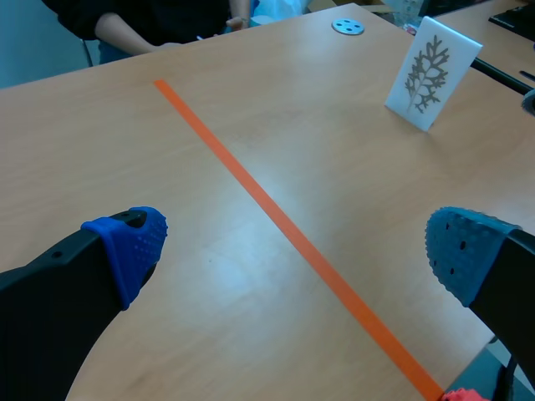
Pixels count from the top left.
Guess the length of the branching-leaf card at (430, 74). (Unit: m) Digits only.
0.146
How wide is the branching-leaf card at (430, 74) where the fingers would close on it (m)? Digits only.
0.090
